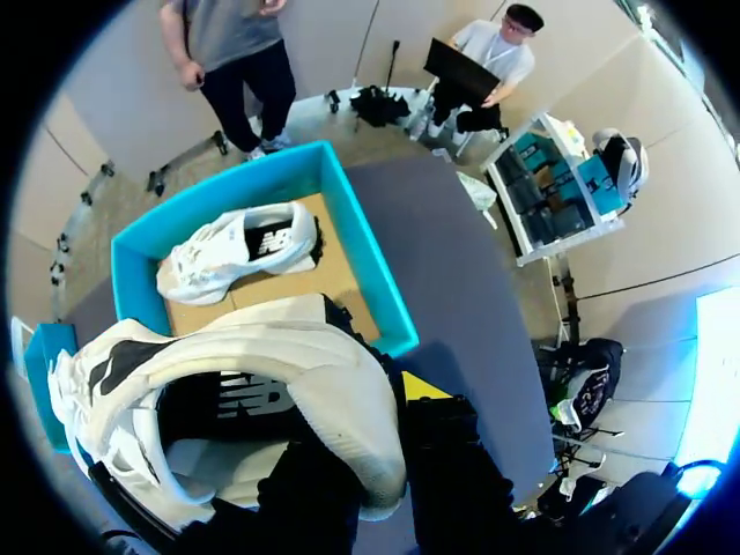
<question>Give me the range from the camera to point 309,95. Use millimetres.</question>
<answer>1233 millimeters</answer>
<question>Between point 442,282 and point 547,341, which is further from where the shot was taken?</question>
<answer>point 547,341</answer>
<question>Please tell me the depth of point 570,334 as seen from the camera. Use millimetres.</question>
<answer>1559 millimeters</answer>
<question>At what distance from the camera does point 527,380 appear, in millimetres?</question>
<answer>477 millimeters</answer>
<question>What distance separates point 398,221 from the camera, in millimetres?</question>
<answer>455 millimeters</answer>
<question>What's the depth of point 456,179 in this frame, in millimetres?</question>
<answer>518 millimeters</answer>
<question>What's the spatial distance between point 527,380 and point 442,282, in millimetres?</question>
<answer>328 millimeters</answer>
